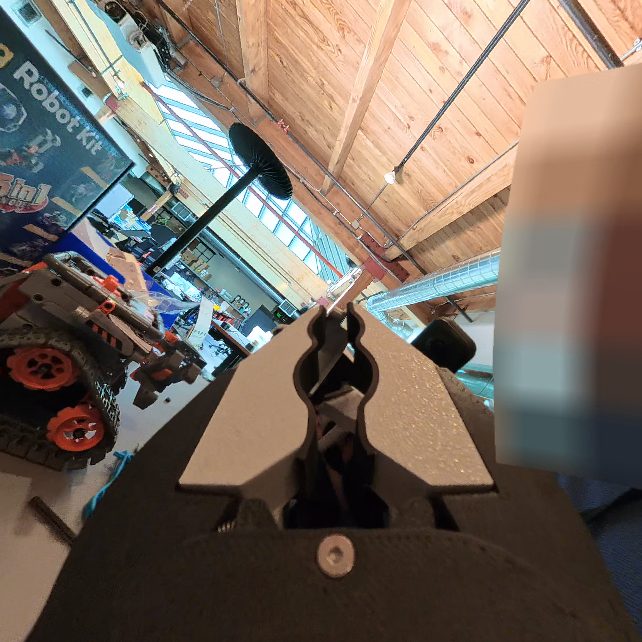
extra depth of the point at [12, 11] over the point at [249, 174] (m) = 3.1
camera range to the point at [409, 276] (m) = 4.6
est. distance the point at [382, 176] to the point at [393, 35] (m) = 1.4
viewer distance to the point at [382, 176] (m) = 3.6
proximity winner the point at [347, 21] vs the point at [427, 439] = point at [427, 439]
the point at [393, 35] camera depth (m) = 2.3
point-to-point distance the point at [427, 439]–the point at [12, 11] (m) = 7.5
